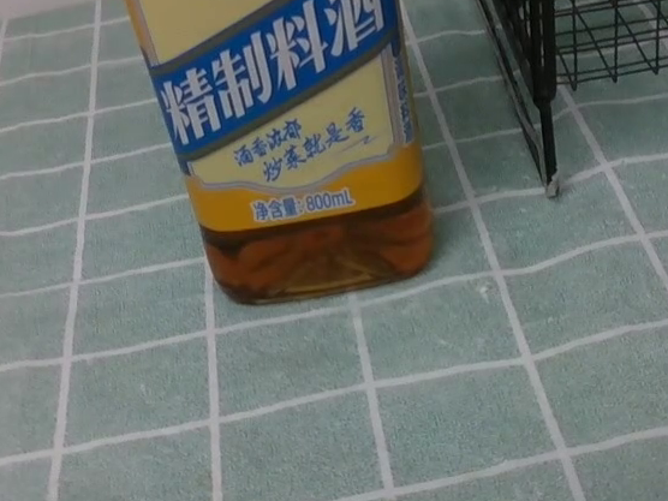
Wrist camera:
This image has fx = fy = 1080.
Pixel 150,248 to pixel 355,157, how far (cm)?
about 10.4 centimetres
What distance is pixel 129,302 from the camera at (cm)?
about 37.3 centimetres
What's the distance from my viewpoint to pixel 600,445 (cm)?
about 29.0 centimetres
